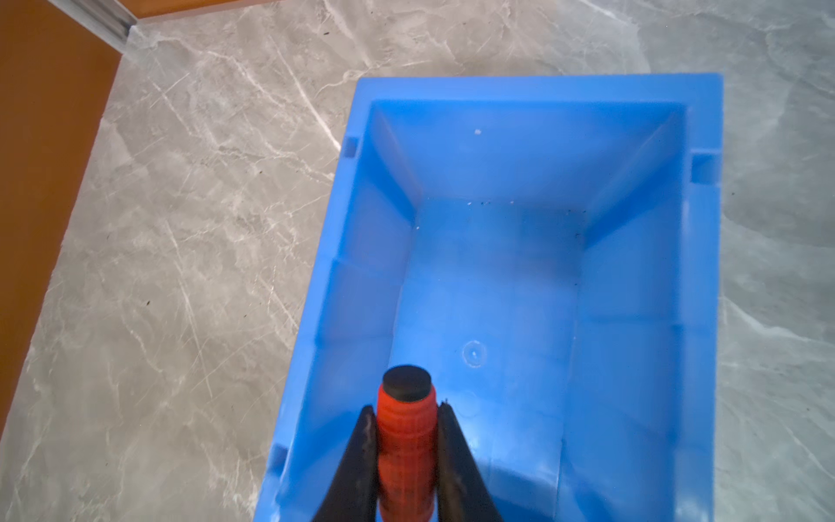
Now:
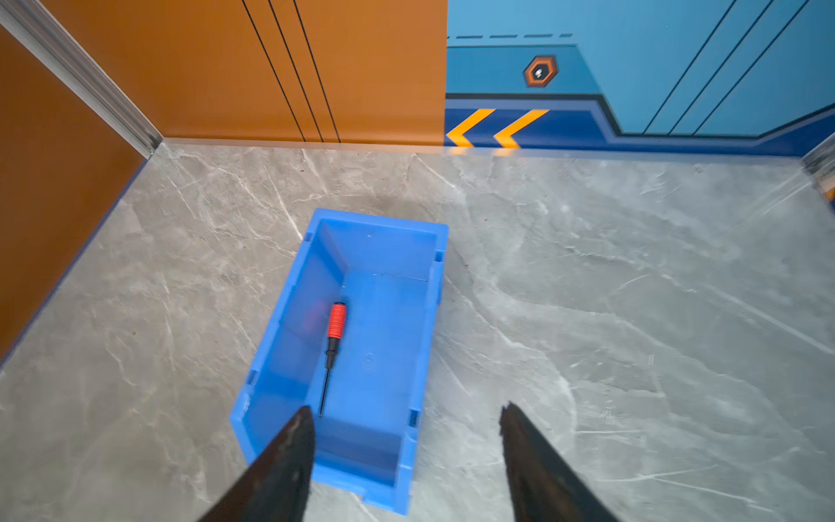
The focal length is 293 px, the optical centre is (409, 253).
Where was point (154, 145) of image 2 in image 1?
[126, 32]
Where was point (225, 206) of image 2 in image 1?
[226, 111]
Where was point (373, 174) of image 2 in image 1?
[445, 17]
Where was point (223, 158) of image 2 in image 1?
[211, 34]
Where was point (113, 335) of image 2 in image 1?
[127, 305]
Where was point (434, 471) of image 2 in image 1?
out of view
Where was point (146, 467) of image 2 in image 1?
[192, 478]
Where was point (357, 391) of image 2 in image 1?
[460, 402]
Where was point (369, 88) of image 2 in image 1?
out of view
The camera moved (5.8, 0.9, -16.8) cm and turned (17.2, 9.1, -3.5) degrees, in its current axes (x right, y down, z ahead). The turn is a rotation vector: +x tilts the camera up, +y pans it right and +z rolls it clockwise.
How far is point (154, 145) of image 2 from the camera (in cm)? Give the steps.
Match in image 1: (126, 32)
Lens distortion: small, but non-square pixels can throw off triangulation
Depth ≈ 61.2 cm
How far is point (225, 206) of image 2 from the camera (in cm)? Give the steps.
Match in image 1: (226, 111)
Lens distortion: small, but non-square pixels can throw off triangulation
Depth ≈ 49.4 cm
